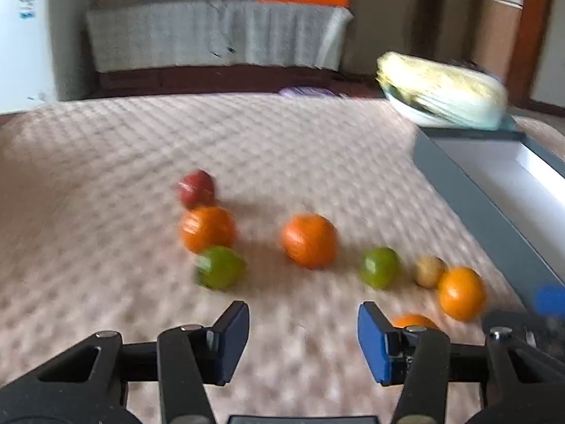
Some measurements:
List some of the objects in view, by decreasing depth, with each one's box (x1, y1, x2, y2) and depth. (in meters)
white plate: [384, 91, 463, 128]; 0.468 m
red fruit: [177, 170, 215, 210]; 0.295 m
orange fruit: [281, 213, 339, 269]; 0.256 m
small brown fruit: [414, 256, 447, 290]; 0.252 m
orange fruit: [180, 206, 237, 254]; 0.249 m
green fruit: [360, 247, 401, 290]; 0.248 m
green fruit: [196, 246, 246, 291]; 0.235 m
orange fruit: [438, 267, 487, 321]; 0.227 m
orange fruit: [392, 314, 440, 329]; 0.204 m

